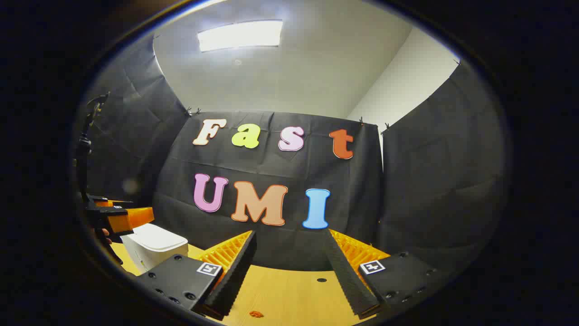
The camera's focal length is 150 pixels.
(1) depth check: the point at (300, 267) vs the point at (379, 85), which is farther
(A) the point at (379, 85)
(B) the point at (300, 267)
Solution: A
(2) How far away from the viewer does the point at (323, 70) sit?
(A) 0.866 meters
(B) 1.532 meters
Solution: B
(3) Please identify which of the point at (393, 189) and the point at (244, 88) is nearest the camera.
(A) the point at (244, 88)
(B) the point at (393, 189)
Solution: B
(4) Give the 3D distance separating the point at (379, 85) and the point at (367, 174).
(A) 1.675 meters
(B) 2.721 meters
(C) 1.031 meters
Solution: A
